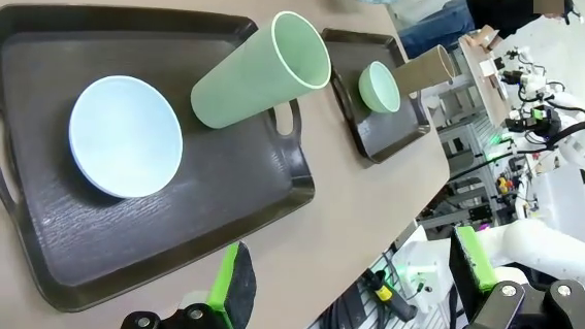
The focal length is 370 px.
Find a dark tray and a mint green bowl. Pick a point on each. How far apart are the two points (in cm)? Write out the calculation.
Dark tray: pixel (95, 244), depth ~ 28.7 cm
Mint green bowl: pixel (377, 85), depth ~ 78.6 cm
Offset in the image plane ~ 37.0 cm
Depth offset = 78.6 - 28.7 = 49.9 cm
Total distance = sqrt(offset in the image plane**2 + depth offset**2) = sqrt(37.0**2 + 49.9**2) = 62.1 cm
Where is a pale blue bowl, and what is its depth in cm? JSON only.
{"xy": [125, 129], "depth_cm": 32.5}
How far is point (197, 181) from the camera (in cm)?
42.7
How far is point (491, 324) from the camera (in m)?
0.075
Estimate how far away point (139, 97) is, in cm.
34.2
